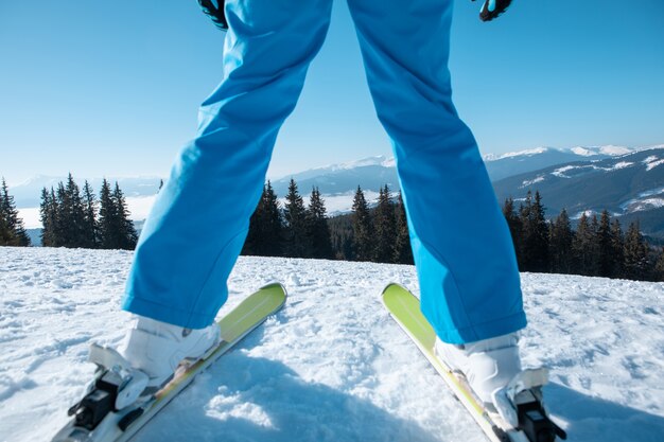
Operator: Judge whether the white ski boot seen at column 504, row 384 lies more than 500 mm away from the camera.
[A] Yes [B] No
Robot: A
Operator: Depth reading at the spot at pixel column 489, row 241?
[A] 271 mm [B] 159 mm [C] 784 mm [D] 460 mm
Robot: C
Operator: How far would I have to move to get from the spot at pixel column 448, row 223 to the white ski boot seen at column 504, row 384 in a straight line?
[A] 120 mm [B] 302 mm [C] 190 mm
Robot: B
